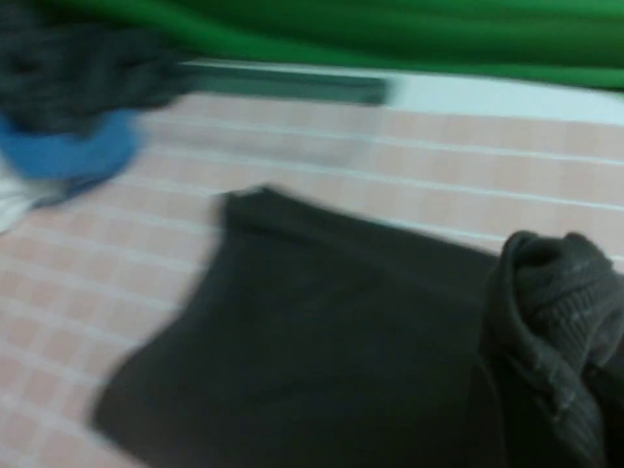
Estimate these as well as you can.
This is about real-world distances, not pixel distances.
The direct distance between the spot at pixel (x=77, y=83) and the spot at pixel (x=321, y=64) works out to 23.7 centimetres.
The spot at pixel (x=290, y=249) appears at a camera distance of 47.2 centimetres.
The spot at pixel (x=525, y=329) lies at roughly 10.6 centimetres from the camera.
The spot at pixel (x=321, y=64) appears at a camera distance of 58.1 centimetres.
The scene depth at the spot at pixel (x=348, y=281) is 44.0 centimetres.
The 3D distance between the spot at pixel (x=348, y=281) and the spot at pixel (x=135, y=69) comes to 33.9 centimetres.
Comparing the spot at pixel (x=571, y=370) and the spot at pixel (x=77, y=83), the more distant object is the spot at pixel (x=77, y=83).
